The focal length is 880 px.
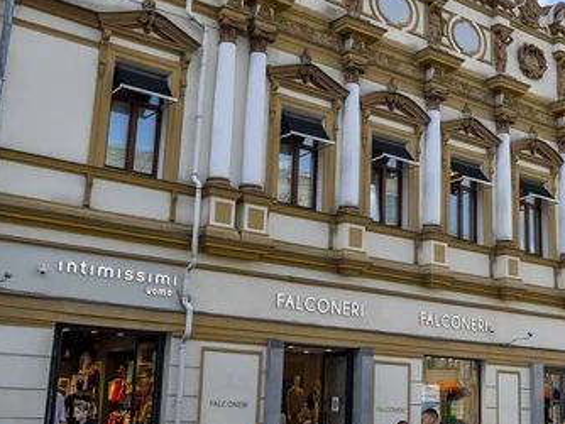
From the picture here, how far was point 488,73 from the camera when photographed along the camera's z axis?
2250 cm

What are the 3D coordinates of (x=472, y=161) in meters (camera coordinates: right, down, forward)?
(4.81, -1.29, 21.89)

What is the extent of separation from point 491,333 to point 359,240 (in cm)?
458

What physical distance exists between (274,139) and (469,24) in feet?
24.0

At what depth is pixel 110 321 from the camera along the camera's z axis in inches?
628

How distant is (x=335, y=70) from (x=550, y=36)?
26.9 ft

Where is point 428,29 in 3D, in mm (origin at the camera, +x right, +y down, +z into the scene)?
(3632, -4547, 21585)

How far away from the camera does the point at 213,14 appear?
1827 centimetres

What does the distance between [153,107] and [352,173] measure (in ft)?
14.9

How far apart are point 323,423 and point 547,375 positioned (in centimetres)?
658

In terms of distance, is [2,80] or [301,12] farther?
[301,12]

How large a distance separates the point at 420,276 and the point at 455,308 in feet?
4.59

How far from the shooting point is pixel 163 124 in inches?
690

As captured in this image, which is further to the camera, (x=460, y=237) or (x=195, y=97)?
(x=460, y=237)

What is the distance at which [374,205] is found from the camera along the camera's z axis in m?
20.1

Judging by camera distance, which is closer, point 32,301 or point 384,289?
point 32,301

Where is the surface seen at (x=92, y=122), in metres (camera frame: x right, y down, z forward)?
(-3.47, -1.65, 16.54)

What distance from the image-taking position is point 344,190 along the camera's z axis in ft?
62.9

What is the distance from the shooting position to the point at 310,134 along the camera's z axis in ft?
61.3

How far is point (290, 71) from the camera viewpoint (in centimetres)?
1892

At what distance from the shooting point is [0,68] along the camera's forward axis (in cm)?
1536
